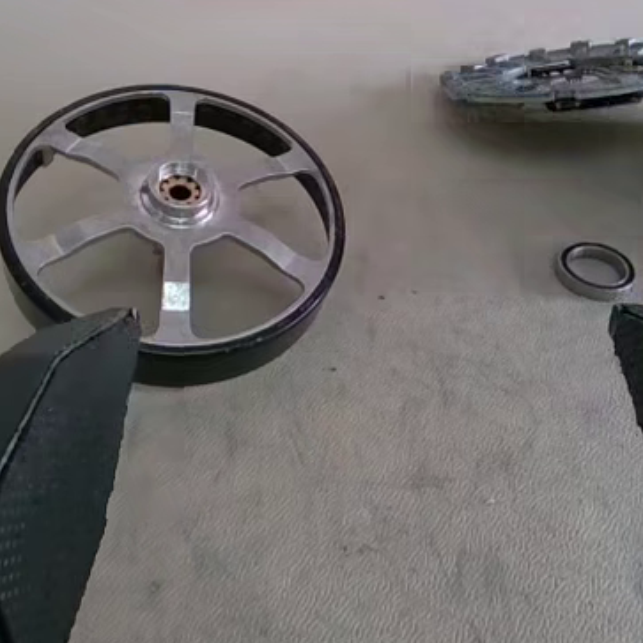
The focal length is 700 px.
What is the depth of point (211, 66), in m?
0.265
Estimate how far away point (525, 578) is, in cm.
12.4
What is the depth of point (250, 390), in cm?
15.1
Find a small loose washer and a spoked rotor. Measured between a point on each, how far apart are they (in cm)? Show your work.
Small loose washer: pixel (594, 270), depth ~ 18.5 cm
Spoked rotor: pixel (172, 229), depth ~ 15.1 cm
Difference in the image plane ~ 10.6 cm
Depth difference = 18.5 - 15.1 = 3.4 cm
Straight-line distance = sqrt(difference in the image plane**2 + depth difference**2) = sqrt(10.6**2 + 3.4**2) = 11.1 cm
